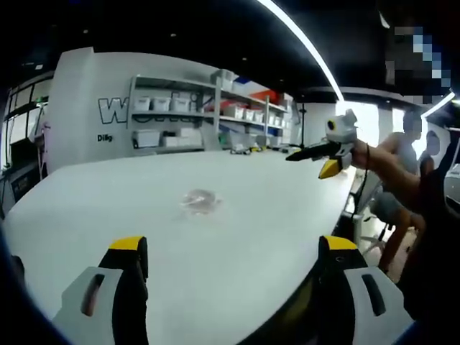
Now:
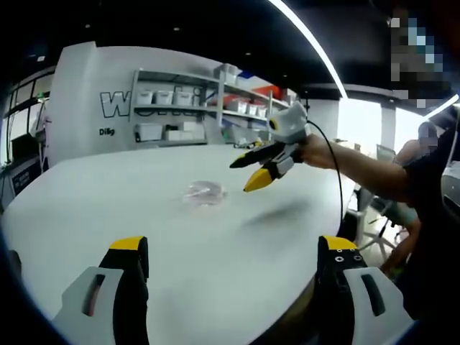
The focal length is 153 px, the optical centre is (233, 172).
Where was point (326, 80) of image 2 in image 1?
[323, 83]
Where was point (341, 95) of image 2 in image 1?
[337, 98]
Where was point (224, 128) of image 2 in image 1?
[221, 133]
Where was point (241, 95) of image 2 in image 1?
[238, 101]
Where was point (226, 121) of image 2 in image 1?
[223, 127]
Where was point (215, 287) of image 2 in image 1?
[212, 291]
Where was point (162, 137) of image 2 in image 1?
[159, 143]
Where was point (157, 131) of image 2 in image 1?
[154, 137]
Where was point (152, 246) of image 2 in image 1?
[150, 249]
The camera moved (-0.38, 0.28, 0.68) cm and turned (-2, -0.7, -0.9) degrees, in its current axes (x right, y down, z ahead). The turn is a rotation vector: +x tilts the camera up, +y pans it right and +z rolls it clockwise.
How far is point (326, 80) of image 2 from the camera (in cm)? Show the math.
Same point in image 1: (323, 83)
Lens distortion: too large to triangulate
Depth ≈ 339.0 cm
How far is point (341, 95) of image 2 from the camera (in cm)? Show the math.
Same point in image 1: (337, 98)
Lens distortion: too large to triangulate
Depth ≈ 379.4 cm
